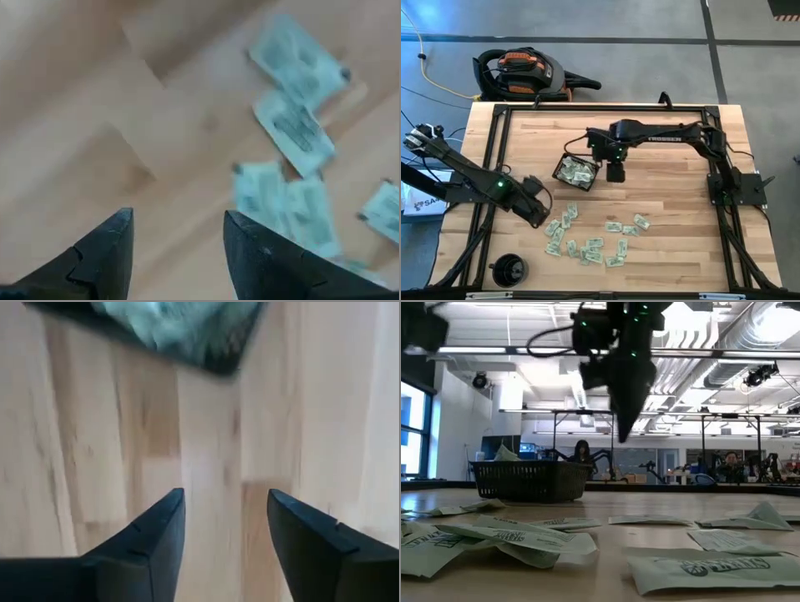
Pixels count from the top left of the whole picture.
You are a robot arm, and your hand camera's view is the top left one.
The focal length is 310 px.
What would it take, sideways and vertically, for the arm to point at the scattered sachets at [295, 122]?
8.4 cm right and 1.7 cm up
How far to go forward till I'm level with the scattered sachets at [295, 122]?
10.8 cm
